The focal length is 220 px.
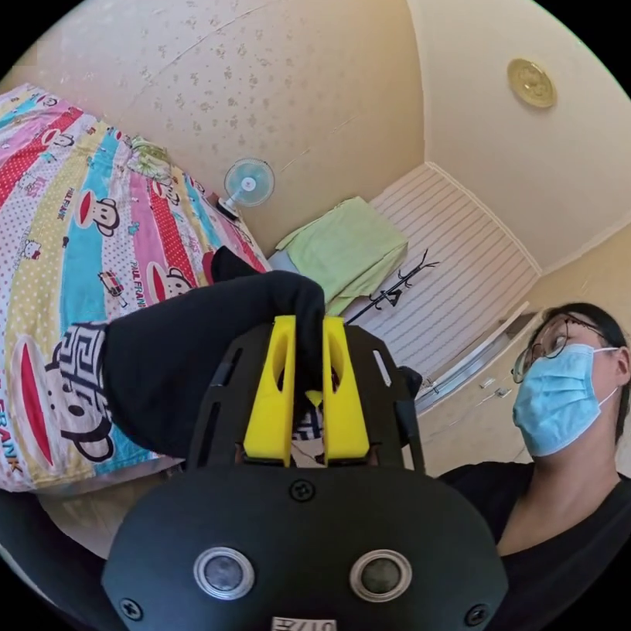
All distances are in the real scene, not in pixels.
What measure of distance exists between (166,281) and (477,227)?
3.58 meters

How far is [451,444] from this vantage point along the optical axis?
3.299ft

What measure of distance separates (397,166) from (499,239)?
1.83 metres

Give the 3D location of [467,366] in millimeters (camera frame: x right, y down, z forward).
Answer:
(1489, 491, 1802)

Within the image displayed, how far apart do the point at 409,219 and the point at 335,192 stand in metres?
1.14

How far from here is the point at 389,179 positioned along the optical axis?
2882mm

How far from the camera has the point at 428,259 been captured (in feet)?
8.93

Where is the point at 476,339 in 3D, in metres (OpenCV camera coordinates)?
(2.140, 0.298, 2.432)

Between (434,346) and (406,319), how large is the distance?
0.52m

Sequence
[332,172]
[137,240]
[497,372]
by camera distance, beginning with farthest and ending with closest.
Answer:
1. [332,172]
2. [497,372]
3. [137,240]

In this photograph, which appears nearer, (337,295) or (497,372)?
(497,372)

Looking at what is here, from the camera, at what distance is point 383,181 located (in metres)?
2.88

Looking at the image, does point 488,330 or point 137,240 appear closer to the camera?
point 137,240

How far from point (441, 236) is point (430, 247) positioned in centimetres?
24.2

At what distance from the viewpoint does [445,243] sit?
8.693 ft

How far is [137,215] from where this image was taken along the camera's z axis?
2.196 ft

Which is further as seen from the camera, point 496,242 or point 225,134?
point 496,242

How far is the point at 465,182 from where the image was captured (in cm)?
245.3

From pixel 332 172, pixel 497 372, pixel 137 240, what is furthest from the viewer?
pixel 332 172

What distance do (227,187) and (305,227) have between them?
139.7 centimetres

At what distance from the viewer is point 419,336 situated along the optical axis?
2728 mm

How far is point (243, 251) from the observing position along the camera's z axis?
1431 mm

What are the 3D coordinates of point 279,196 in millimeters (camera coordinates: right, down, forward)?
(-403, -1348, 2259)
